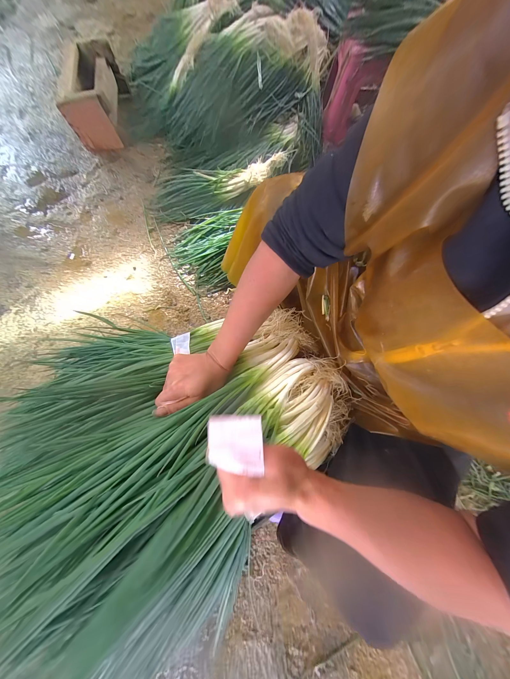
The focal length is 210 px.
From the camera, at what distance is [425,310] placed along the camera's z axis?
0.170 meters

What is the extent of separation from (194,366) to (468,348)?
0.997 ft

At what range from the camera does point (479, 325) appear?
14.3 centimetres

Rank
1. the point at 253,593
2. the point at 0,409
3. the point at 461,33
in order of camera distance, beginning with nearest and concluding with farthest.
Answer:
the point at 461,33 → the point at 253,593 → the point at 0,409

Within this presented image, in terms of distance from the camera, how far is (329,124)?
783 millimetres

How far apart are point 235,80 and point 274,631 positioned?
1643mm

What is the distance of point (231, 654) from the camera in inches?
20.96

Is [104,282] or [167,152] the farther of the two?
[167,152]

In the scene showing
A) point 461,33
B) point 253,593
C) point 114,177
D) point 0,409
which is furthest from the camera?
point 114,177

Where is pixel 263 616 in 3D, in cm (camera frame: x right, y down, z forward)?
(2.2, 70.6, 54.7)

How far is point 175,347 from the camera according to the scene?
0.399 m

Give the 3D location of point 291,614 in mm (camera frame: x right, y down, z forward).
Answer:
(95, 712, 557)

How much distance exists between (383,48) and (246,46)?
447 mm

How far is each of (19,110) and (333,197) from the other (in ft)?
5.539

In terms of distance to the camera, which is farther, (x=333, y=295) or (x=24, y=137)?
(x=24, y=137)

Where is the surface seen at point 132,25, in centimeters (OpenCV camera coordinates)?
(-65.6, -168.2, 114.8)

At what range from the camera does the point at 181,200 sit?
31.41 inches

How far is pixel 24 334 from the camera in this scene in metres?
0.719

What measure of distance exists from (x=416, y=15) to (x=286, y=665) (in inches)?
73.77

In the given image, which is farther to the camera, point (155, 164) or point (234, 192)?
point (155, 164)

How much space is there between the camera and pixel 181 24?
0.915m

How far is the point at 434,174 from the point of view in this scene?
140 mm

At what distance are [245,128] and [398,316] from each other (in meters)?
0.968
